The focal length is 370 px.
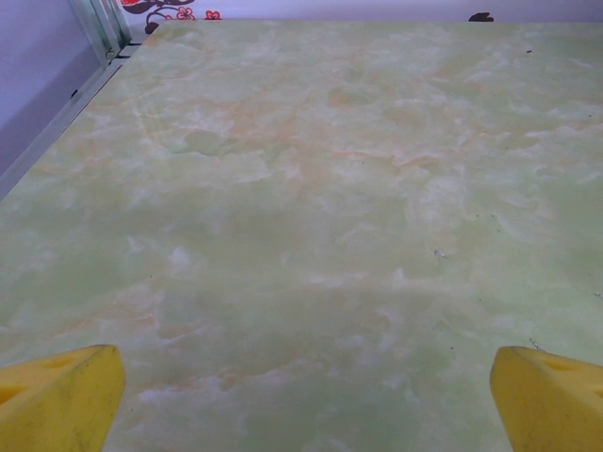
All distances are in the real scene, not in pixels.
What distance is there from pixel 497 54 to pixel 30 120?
0.425 meters

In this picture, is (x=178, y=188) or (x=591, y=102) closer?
(x=178, y=188)

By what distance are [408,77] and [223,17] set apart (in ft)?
0.753

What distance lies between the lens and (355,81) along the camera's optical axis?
0.307 m

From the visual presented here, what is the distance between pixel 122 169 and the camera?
248 millimetres

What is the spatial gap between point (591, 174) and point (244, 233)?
0.698 feet

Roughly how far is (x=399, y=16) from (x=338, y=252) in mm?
313

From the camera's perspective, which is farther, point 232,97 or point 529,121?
point 232,97

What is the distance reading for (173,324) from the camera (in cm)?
17.4

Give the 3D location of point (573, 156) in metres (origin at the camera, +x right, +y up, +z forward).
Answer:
(0.175, 0.044, 0.235)

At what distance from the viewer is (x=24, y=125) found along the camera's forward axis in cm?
32.9

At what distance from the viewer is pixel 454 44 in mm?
341

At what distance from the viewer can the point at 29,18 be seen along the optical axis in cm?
33.2

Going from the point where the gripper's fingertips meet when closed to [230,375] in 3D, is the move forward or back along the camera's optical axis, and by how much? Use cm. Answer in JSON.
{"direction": "forward", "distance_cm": 6.2}

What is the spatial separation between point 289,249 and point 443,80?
207mm

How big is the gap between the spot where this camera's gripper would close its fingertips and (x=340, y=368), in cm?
7.1

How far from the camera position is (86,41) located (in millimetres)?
397

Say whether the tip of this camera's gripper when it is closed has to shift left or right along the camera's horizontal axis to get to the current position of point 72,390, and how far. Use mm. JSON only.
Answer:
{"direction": "left", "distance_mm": 48}

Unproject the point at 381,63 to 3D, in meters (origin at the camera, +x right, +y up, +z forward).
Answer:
(0.070, 0.143, 0.325)

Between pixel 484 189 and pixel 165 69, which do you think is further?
pixel 165 69

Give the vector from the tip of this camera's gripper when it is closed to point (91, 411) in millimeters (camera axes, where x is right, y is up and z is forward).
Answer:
(-48, -11, -14)

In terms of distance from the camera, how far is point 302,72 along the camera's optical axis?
320 millimetres

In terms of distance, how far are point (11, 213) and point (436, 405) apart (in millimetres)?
259

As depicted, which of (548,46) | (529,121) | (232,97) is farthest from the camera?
(548,46)

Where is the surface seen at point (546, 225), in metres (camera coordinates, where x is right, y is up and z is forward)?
(0.134, 0.000, 0.201)

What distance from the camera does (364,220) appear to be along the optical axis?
0.209 m

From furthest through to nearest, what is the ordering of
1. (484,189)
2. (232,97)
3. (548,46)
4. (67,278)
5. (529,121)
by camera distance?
(548,46) > (232,97) > (529,121) > (484,189) > (67,278)
